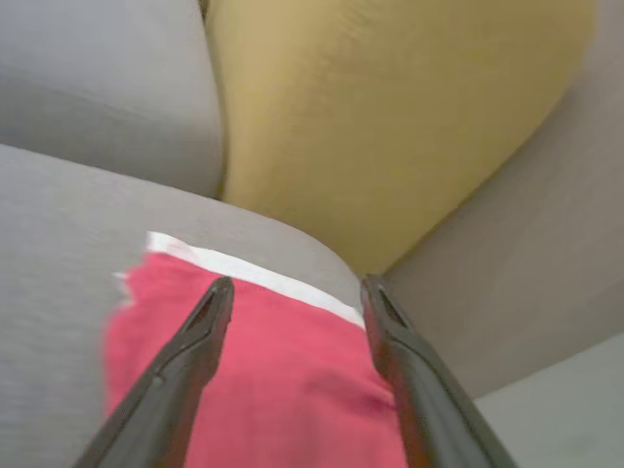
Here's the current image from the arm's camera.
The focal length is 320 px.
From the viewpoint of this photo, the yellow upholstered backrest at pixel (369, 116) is 34.2 cm away.
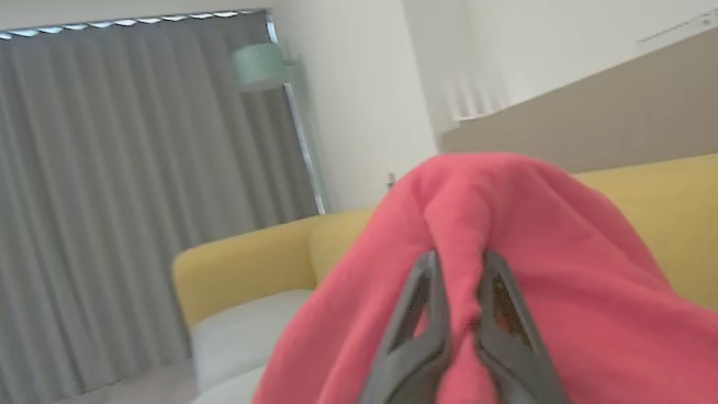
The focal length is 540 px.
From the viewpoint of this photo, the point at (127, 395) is 291.7 cm away.
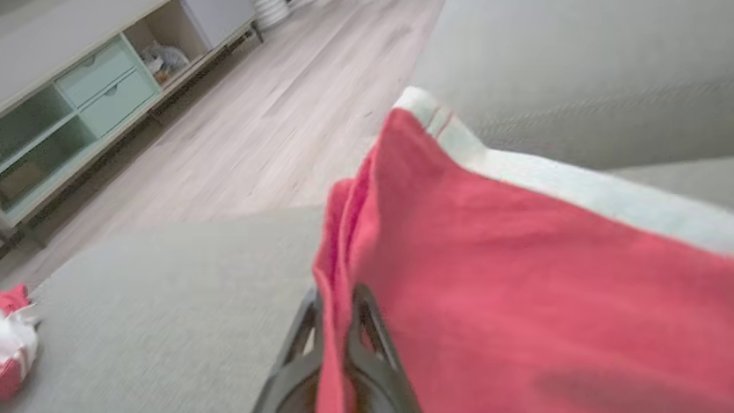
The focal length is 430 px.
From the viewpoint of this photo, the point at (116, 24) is 241.6 cm away.
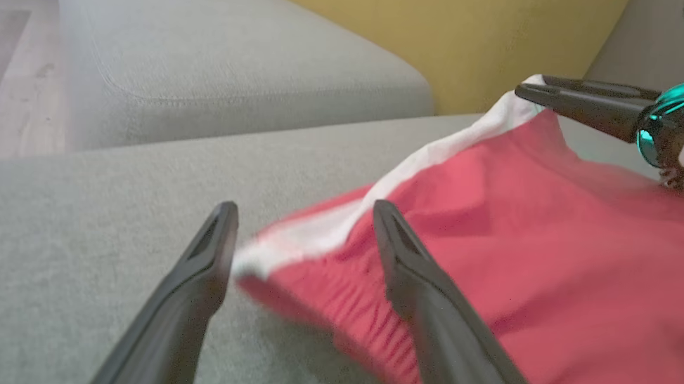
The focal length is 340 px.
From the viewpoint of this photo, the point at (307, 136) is 27.6 cm away.
